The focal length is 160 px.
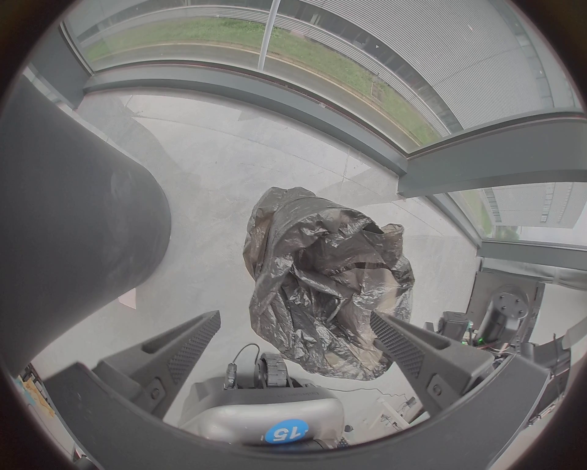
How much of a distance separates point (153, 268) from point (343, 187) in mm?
580

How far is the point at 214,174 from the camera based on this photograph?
378 millimetres

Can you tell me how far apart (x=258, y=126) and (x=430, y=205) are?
2.825 ft

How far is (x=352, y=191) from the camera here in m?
0.50

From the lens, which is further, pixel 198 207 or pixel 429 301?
pixel 429 301

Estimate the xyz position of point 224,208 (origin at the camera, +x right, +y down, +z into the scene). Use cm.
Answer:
(-18.1, -7.1, 39.1)

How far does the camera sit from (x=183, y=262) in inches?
14.30

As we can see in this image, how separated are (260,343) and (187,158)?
58.1cm

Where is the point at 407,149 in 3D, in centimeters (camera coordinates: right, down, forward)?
(45.4, -34.5, 50.1)

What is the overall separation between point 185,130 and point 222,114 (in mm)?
114

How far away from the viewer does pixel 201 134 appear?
0.36 meters

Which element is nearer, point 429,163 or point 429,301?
point 429,163

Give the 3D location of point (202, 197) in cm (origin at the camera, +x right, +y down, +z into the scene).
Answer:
(-23.8, -10.0, 37.2)

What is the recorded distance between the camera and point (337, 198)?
0.49 meters

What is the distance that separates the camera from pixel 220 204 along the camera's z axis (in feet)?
1.27

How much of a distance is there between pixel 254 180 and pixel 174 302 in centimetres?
40.8

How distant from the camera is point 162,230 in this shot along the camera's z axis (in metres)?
0.29

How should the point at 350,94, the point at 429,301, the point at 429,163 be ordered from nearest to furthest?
the point at 350,94
the point at 429,163
the point at 429,301

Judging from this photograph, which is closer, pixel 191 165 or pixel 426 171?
pixel 191 165

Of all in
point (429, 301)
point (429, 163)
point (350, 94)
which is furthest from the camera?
point (429, 301)

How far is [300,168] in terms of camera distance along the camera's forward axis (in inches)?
17.56

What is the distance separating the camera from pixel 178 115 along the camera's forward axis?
0.33m

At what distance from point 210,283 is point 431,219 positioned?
1.00 m
